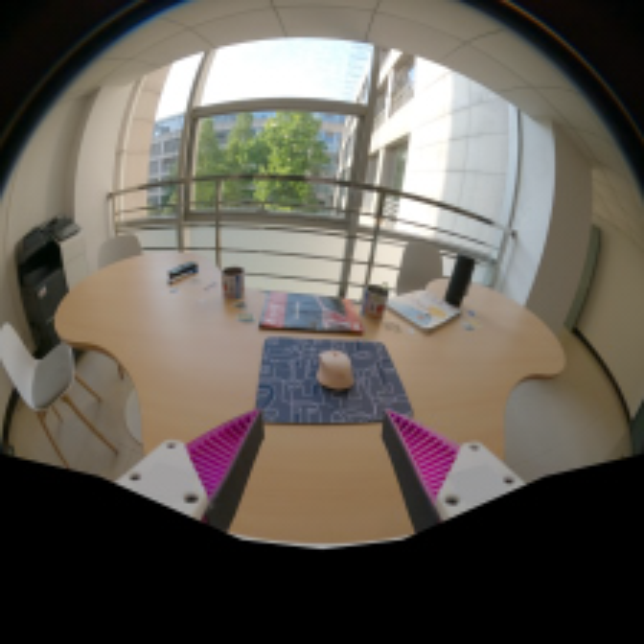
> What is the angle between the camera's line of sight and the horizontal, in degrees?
32 degrees.
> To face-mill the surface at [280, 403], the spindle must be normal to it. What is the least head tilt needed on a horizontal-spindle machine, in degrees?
90 degrees.
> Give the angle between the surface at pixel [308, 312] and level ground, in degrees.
1 degree.
